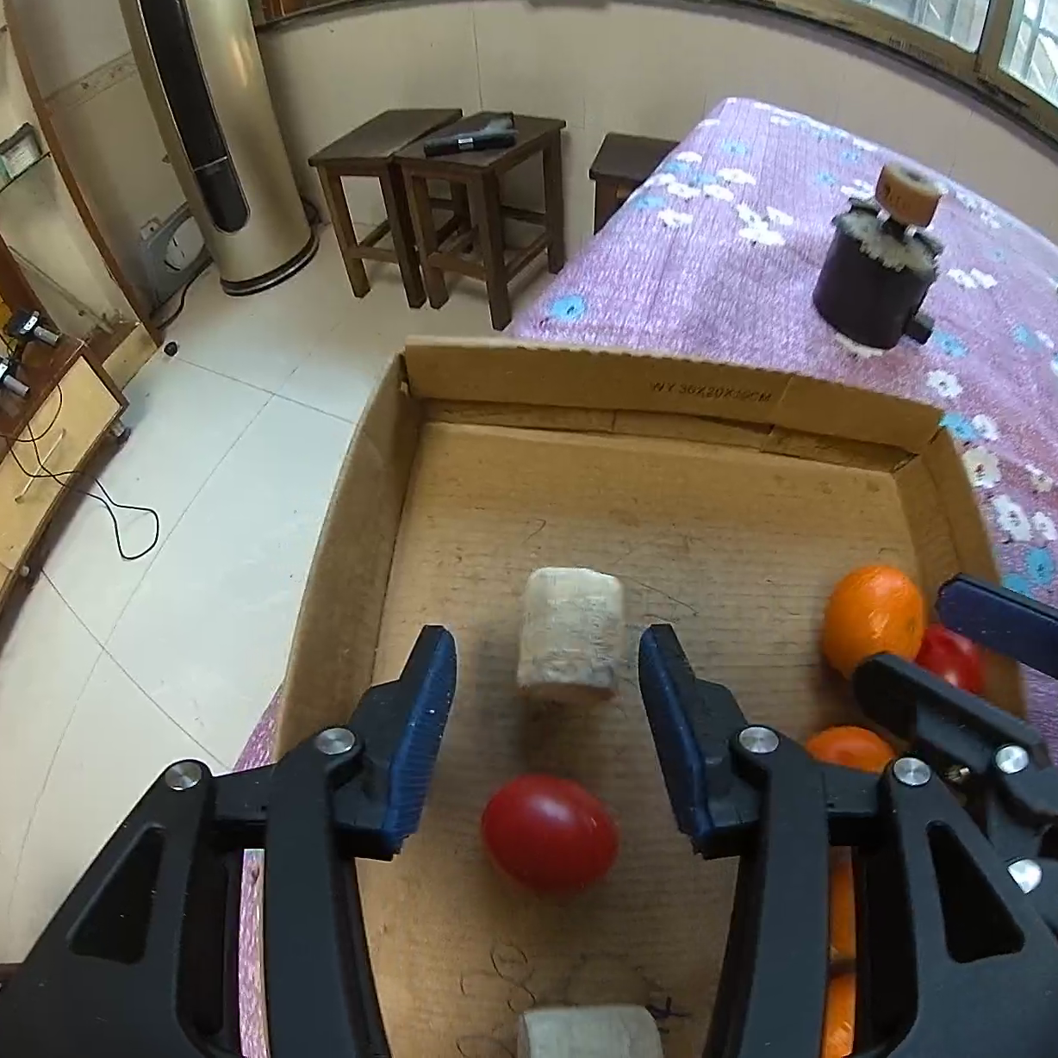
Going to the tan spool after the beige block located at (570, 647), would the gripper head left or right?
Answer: right
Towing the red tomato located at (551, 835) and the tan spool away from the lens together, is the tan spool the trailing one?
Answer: no
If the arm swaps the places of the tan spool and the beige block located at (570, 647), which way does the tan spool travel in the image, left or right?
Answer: left
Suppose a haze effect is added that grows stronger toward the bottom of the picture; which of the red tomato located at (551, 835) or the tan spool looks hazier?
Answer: the red tomato
